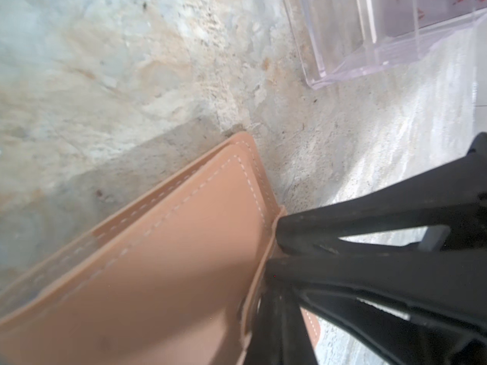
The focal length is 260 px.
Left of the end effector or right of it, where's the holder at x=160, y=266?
left
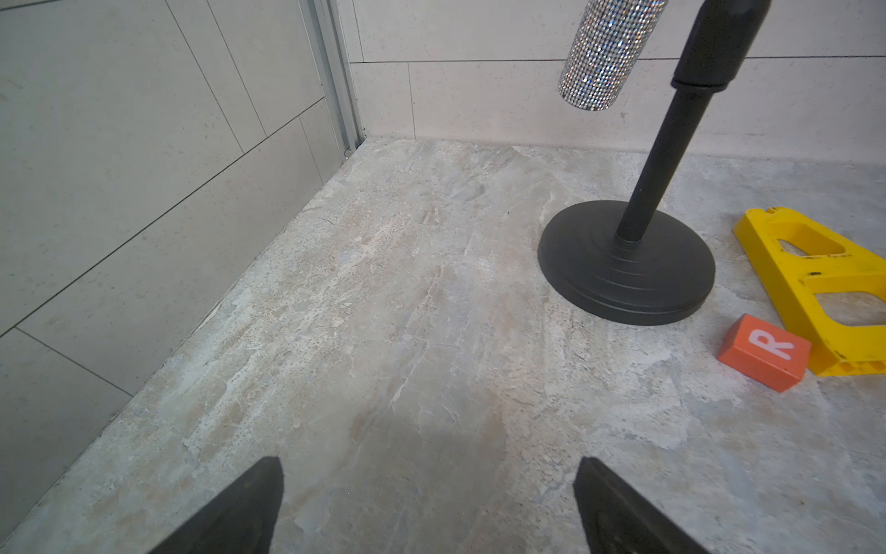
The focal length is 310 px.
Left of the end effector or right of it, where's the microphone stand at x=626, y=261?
right
